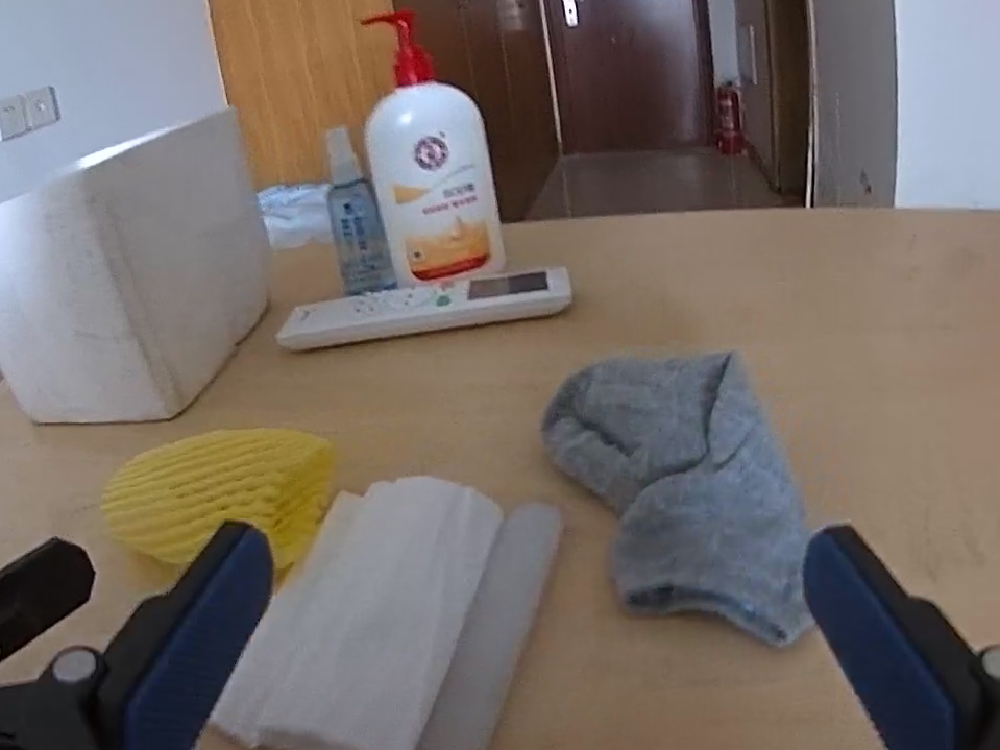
To place the white foam box at 115,286 at the grey sock, which direction across the image would it travel, left or right?
Answer:
right
one word, left or right: which side of the white cloth at 340,672 is the grey sock on in the picture?
Answer:
right
which way does the white cloth at 340,672 move in the image to get to the white foam box at 115,286, up or down?
Answer:
up
Quick check: is the grey sock less than 43 millimeters wide? Return a boolean.
Answer:
false
With respect to the picture, does the white cloth at 340,672 head down or up to reach the grey sock?
Answer:
up
